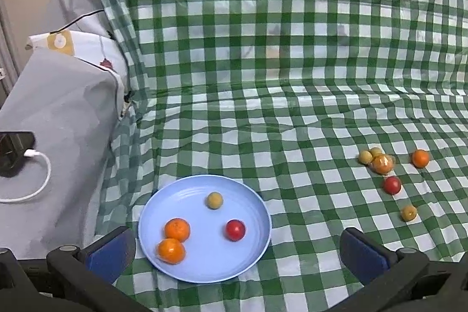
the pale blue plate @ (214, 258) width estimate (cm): 19.3
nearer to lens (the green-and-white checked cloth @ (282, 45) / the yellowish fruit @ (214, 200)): yellowish fruit
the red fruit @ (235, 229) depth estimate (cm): 44.1
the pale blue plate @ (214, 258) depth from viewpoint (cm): 42.6
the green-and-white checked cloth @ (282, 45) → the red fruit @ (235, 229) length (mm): 471
